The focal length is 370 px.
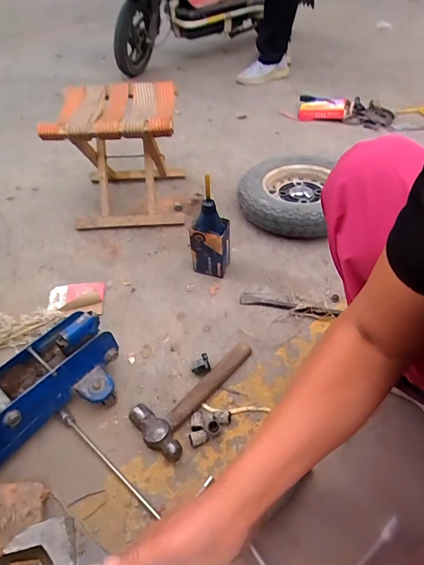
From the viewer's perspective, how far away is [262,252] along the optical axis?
88.1 centimetres

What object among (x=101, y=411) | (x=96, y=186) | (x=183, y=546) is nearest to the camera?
(x=183, y=546)

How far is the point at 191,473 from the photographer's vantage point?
0.569 metres

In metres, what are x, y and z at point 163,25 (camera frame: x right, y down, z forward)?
(-0.269, -1.433, 2.033)

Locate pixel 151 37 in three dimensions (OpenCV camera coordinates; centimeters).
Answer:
(-33.4, -135.3, 201.1)

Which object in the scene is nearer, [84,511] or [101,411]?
[84,511]

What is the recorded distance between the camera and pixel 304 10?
211.3 centimetres

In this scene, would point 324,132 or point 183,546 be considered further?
point 324,132

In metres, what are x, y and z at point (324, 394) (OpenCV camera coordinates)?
(0.115, 0.114, 0.373)

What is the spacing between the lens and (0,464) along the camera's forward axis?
0.558 m

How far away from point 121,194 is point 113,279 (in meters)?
0.321

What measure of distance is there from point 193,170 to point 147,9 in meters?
1.483

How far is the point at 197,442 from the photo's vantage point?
0.594 m

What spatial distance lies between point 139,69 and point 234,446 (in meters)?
2.139

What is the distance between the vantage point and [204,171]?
113.5 cm

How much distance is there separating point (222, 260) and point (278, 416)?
17.69 inches

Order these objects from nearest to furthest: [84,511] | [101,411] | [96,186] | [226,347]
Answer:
1. [84,511]
2. [101,411]
3. [226,347]
4. [96,186]

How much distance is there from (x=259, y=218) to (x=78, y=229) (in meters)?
0.484

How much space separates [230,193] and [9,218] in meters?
0.638

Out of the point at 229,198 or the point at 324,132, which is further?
the point at 324,132

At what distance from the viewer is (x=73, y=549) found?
339 millimetres

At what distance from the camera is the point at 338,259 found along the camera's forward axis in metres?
0.436

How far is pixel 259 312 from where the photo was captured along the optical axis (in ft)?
2.541
